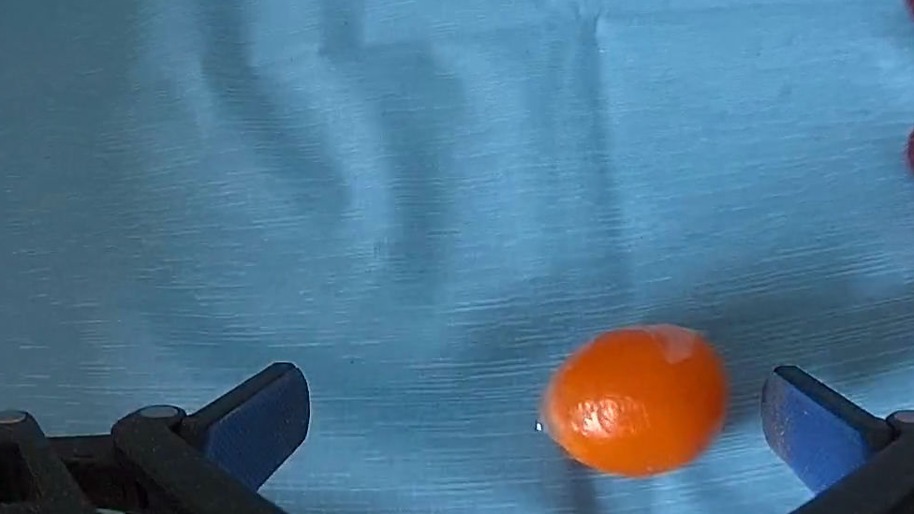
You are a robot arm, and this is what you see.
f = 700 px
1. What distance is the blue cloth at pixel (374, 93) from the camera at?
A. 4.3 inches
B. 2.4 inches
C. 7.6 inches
C
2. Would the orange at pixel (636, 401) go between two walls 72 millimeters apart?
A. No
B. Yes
B
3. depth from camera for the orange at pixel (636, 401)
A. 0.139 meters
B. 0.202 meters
A
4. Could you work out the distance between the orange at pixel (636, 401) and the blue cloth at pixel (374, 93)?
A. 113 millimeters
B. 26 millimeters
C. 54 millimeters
A
